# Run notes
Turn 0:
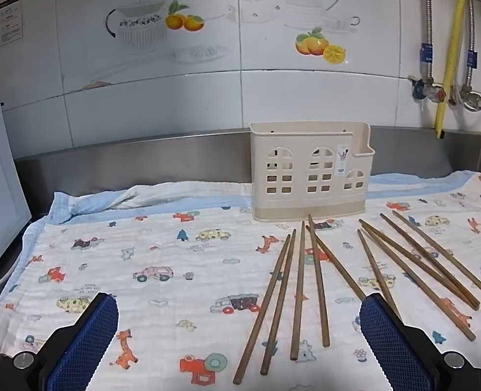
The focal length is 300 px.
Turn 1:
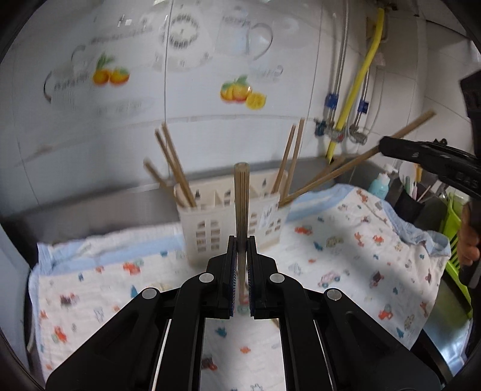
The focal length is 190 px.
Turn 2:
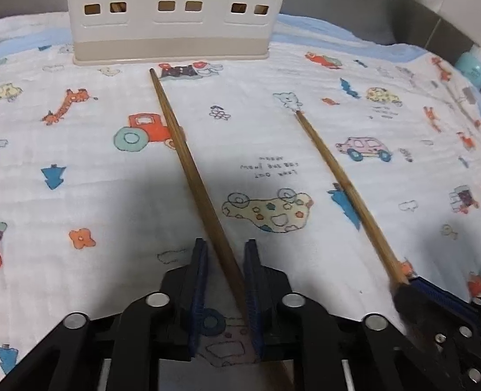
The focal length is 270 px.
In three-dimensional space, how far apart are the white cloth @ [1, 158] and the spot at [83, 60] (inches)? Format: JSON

{"value_in": 4.7}

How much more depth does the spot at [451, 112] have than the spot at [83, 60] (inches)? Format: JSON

{"value_in": 4.6}

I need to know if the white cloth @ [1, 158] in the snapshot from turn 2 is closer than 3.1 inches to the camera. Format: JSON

{"value": false}

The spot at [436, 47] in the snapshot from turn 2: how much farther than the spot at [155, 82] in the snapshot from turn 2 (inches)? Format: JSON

{"value_in": 8.5}

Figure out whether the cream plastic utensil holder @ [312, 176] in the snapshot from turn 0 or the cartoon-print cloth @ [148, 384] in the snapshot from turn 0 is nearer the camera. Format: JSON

{"value": "cartoon-print cloth"}

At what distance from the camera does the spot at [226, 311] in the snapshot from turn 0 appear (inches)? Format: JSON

{"value_in": 12.1}

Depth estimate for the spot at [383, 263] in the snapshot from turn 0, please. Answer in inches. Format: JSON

{"value_in": 14.3}

